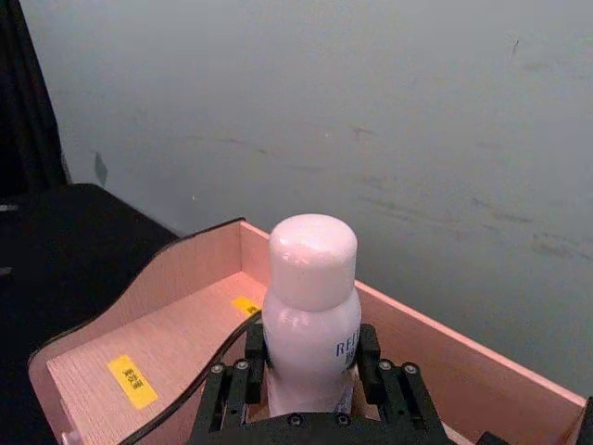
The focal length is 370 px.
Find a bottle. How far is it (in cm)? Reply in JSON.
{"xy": [314, 297], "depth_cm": 12.6}
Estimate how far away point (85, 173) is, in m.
0.830
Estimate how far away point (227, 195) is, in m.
0.482
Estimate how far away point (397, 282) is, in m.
0.341
